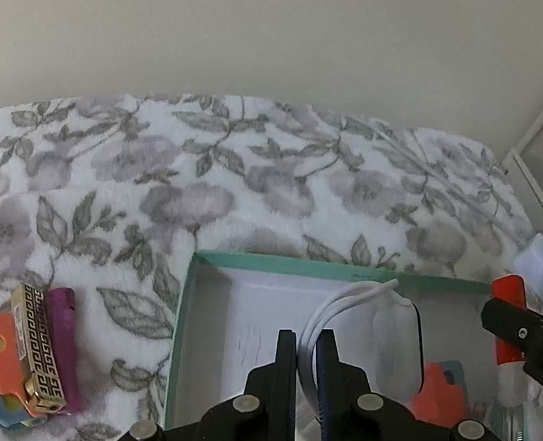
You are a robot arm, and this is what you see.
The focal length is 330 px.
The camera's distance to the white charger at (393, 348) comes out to 12.9 cm.
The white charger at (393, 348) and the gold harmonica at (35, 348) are 18.9 cm apart.
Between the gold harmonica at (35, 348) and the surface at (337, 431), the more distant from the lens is the gold harmonica at (35, 348).
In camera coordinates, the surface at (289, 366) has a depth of 9.4 cm.
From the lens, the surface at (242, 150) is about 29.5 cm away.
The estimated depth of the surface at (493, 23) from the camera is 28.5 cm.
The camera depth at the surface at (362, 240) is 25.5 cm.
